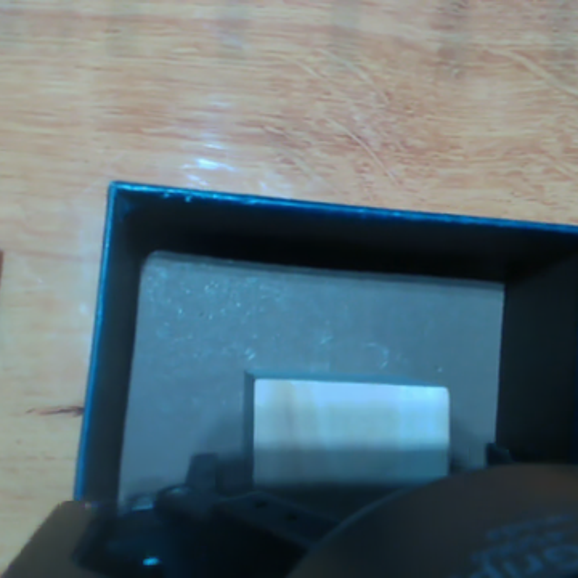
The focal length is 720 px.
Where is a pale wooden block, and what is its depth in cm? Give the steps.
Position in the image: (358, 434)
Endpoints: (252, 431), (448, 434)
Apparent span = √((448 − 252)² + (434 − 431)²) = 196 px
Actual span ≈ 5.7 cm
Depth = focal length × actual span ÷ apparent span = 720 × 5.7 ÷ 196 = 20.9 cm
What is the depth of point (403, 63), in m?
0.296
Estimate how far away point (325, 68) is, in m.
0.295
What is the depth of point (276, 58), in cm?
29.5
